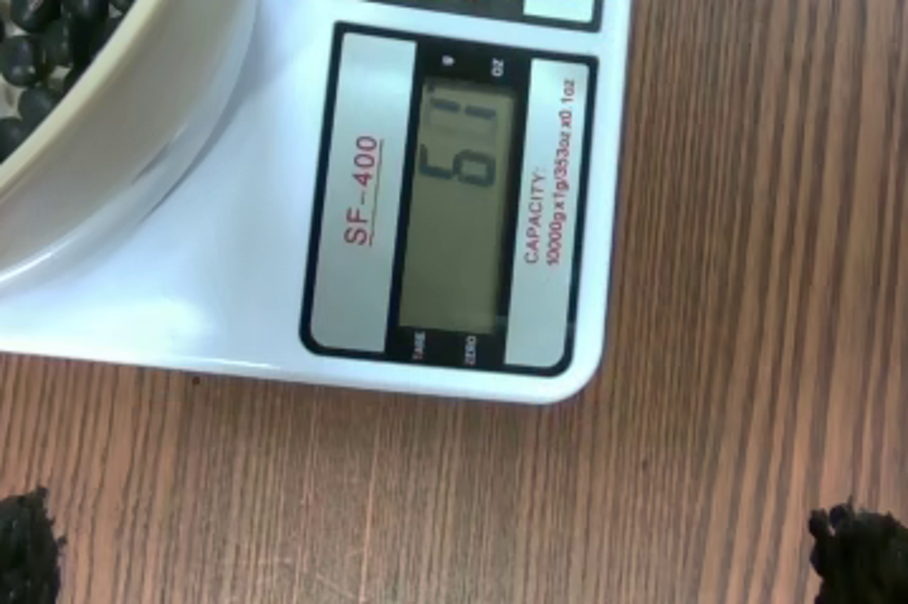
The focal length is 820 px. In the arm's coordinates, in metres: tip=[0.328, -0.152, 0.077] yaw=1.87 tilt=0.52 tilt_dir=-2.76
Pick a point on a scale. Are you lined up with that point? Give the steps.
Scale: pixel (373, 246)
Spot straight below the gripper: (471, 436)
Error right in the image ~ -0.020 m
Error up in the image ~ 0.041 m
Image right, in the arm's axes = (cos(yaw), sin(yaw)) = (cos(1.87), sin(1.87)) = (-0.295, 0.956)
Image up, in the arm's axes = (-sin(yaw), cos(yaw)) = (-0.956, -0.295)
Move = error right * image right + error up * image up = -0.020 * (-0.295, 0.956) + 0.041 * (-0.956, -0.295) = (-0.033, -0.031) m
Target = tip + move = (0.328, -0.152) + (-0.033, -0.031) = (0.295, -0.183) m
Distance to move = sqrt((-0.033)**2 + (-0.031)**2) = 0.045 m
Lined up (within 0.02 m)? 0.045 >= 0.02, so no
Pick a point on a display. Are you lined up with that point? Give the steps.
Display: pixel (469, 112)
Spot straight below the gripper: (471, 436)
Error right in the image ~ -0.001 m
Error up in the image ~ 0.068 m
Image right, in the arm's axes = (cos(yaw), sin(yaw)) = (cos(1.87), sin(1.87)) = (-0.295, 0.956)
Image up, in the arm's axes = (-sin(yaw), cos(yaw)) = (-0.956, -0.295)
Move = error right * image right + error up * image up = -0.001 * (-0.295, 0.956) + 0.068 * (-0.956, -0.295) = (-0.065, -0.021) m
Target = tip + move = (0.328, -0.152) + (-0.065, -0.021) = (0.263, -0.173) m
Distance to move = sqrt((-0.065)**2 + (-0.021)**2) = 0.068 m
Lined up (within 0.02 m)? 0.068 >= 0.02, so no
